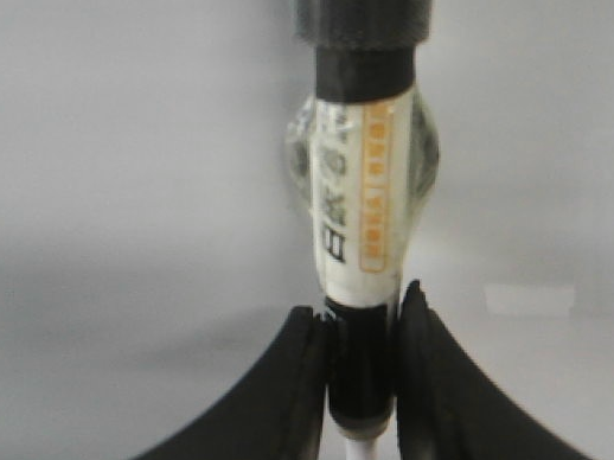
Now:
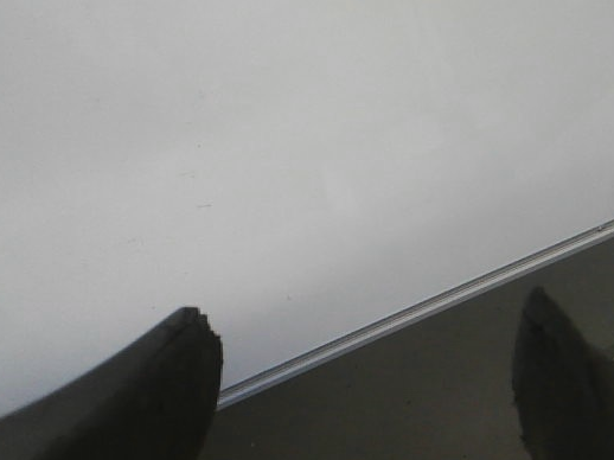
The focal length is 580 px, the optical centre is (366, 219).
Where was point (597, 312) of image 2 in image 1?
out of view
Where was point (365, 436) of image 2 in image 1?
out of view
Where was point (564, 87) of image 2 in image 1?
out of view
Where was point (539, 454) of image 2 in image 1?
on the gripper
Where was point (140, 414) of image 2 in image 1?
on the gripper
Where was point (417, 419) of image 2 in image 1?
out of view
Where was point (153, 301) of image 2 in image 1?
out of view
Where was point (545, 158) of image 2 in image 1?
out of view
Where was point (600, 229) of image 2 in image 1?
out of view
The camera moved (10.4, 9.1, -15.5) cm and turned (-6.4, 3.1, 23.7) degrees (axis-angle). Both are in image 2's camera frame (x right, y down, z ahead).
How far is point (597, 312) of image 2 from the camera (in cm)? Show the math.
In image 1: out of view, so can't triangulate
Estimated depth ~ 112.3 cm
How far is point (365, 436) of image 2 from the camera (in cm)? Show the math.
In image 1: out of view, so can't triangulate
Estimated depth ~ 108.8 cm
